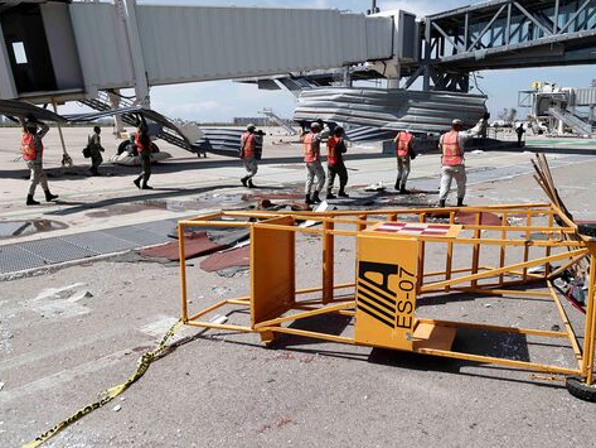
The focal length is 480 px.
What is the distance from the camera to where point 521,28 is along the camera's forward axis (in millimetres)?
27205

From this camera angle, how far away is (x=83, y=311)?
4873mm

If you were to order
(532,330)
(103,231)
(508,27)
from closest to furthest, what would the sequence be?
(532,330) < (103,231) < (508,27)

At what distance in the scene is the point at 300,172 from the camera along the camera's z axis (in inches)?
670

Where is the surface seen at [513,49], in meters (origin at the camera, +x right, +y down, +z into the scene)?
(12.12, -9.78, 26.74)

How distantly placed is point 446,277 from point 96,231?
229 inches

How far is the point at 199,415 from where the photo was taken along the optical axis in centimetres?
310

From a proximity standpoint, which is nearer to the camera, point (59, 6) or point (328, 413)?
point (328, 413)

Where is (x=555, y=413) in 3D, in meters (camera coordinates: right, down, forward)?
(1.64, 1.20, 3.05)

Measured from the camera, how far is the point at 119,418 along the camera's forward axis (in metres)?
3.09

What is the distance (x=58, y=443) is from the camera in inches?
112

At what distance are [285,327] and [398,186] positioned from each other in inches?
357

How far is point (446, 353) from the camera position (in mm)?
3538

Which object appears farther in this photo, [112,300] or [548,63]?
[548,63]

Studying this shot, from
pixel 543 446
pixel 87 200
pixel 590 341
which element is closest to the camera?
pixel 543 446

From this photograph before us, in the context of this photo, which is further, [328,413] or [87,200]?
[87,200]

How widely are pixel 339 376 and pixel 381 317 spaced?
0.54 meters

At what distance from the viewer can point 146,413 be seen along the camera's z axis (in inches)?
123

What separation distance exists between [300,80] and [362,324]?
1771 inches

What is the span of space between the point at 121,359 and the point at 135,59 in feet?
60.4

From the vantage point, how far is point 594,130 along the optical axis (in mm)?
61078

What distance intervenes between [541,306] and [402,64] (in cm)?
2945

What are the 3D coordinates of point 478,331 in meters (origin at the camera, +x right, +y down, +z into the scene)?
(1.62, 0.96, 4.31)
